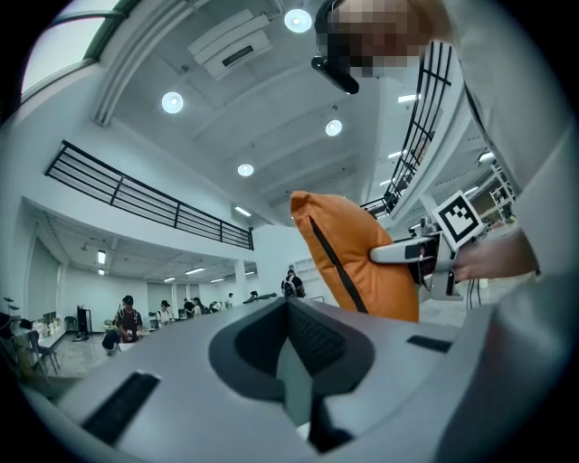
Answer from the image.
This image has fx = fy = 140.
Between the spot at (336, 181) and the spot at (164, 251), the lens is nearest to the spot at (164, 251).
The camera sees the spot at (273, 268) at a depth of 4.64 meters.
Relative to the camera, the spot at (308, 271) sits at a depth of 4.14 meters.
